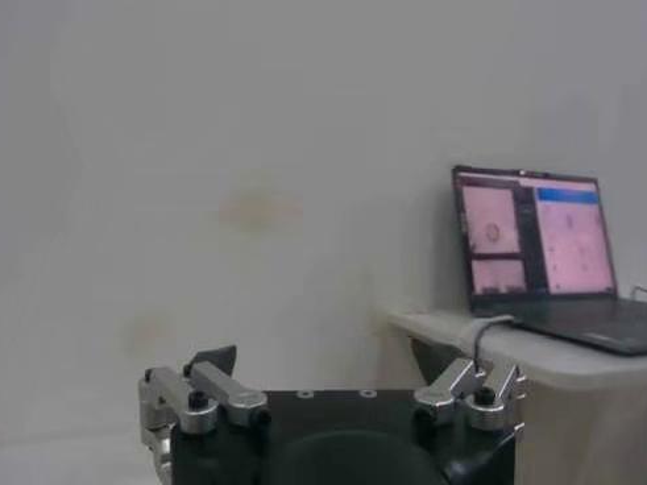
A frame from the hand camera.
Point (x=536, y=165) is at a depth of 90.7 cm.
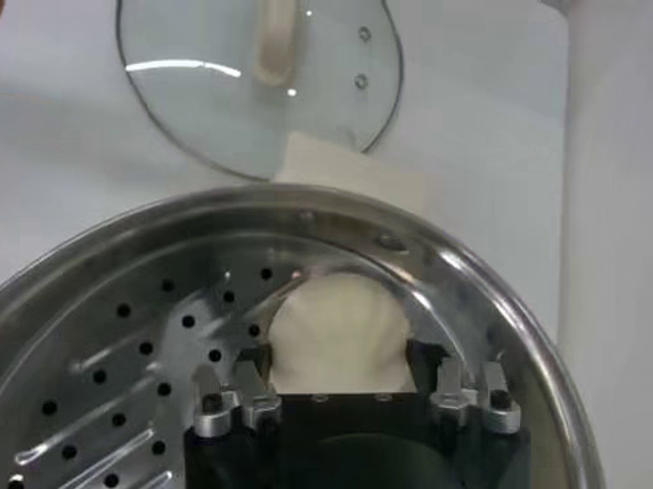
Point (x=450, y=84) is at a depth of 50.1 cm.
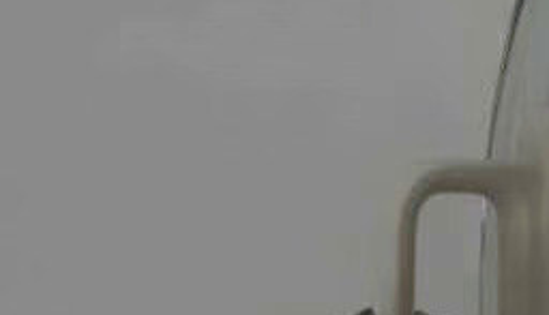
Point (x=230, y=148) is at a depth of 56.0 cm.
